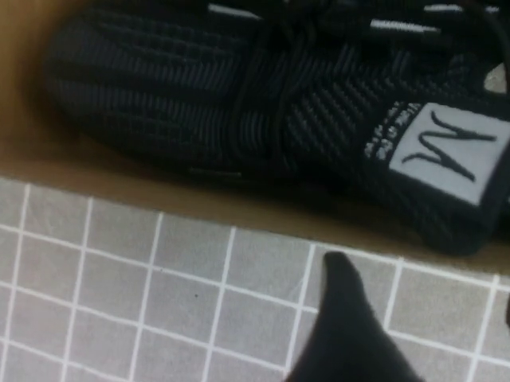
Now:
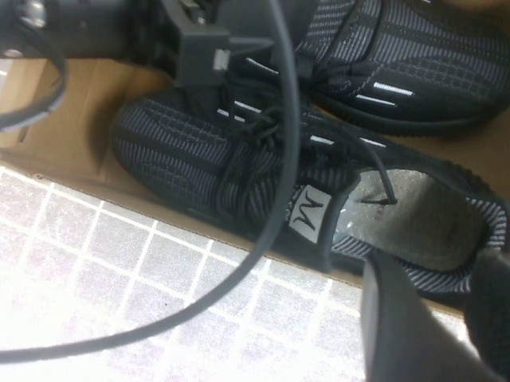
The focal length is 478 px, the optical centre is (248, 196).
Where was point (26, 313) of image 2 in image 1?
[35, 328]
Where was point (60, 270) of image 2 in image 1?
[63, 271]
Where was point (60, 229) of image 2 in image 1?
[52, 222]
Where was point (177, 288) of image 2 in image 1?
[206, 274]
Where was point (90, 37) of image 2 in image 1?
moved
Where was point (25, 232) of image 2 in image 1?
[13, 232]
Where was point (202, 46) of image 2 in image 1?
moved
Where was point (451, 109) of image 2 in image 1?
out of view
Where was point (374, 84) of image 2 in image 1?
out of view
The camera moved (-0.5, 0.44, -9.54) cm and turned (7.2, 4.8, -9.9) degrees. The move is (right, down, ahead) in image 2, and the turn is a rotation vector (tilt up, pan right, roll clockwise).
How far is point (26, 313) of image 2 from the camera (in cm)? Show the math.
Same point in image 1: (35, 328)
Lens distortion: small
With the camera's turn undone = (35, 328) rotated by (-7.2, -4.8, 9.9) degrees = (-52, 356)
Parallax in x = -52 − 26 = -78 px
Pixels from centre = -52 − 248 = -300 px
Depth = (focal length × move right − pixels from centre × move ahead) / parallax = (478 × (-0.5) − (-300) × (-9.54)) / (-78) = (-239 − 2862) / (-78) = -3101 / (-78) = 39.8 cm
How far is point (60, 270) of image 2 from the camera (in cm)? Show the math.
Same point in image 1: (63, 271)
Lens distortion: small
With the camera's turn undone = (63, 271) rotated by (-7.2, -4.8, 9.9) degrees = (-6, 299)
Parallax in x = -6 − 60 = -66 px
Pixels from centre = -6 − 248 = -254 px
Depth = (focal length × move right − pixels from centre × move ahead) / parallax = (478 × (-0.5) − (-254) × (-9.54)) / (-66) = (-239 − 2423.16) / (-66) = -2662.16 / (-66) = 40.3 cm
